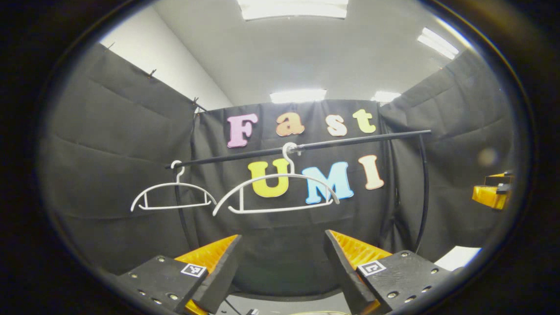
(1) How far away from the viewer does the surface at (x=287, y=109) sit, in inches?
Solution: 50.7 in
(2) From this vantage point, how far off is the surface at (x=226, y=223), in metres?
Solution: 0.971 m
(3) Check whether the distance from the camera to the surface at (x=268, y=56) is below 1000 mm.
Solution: no
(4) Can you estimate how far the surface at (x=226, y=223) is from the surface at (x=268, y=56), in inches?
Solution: 99.3 in
